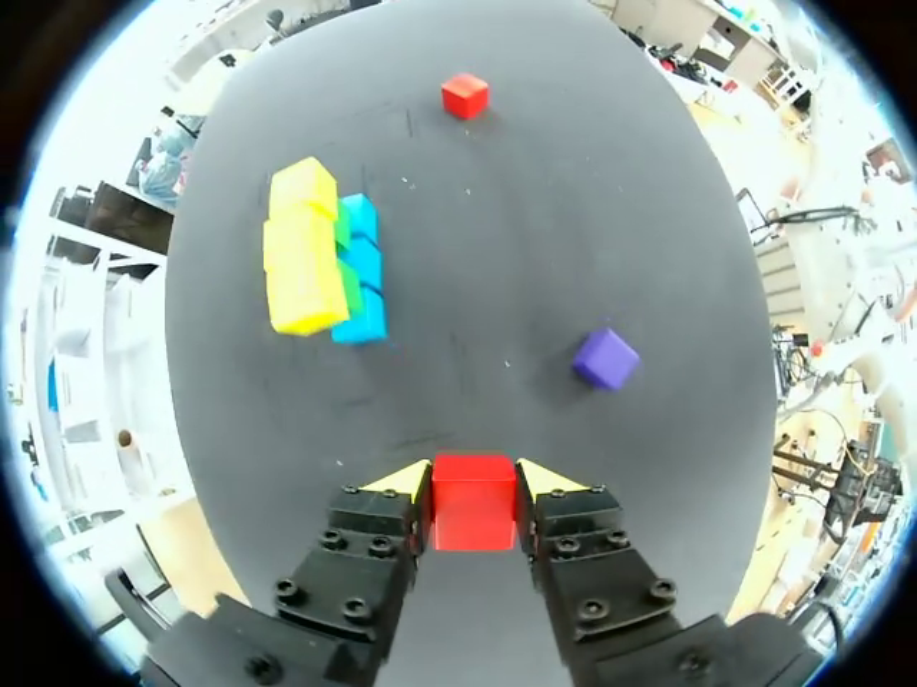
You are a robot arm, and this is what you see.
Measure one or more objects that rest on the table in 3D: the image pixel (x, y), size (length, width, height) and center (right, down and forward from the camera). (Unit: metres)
- purple cube: [605, 361]; [0.034, 0.033, 0.030]; [0.096, 0.012, 0.188] m

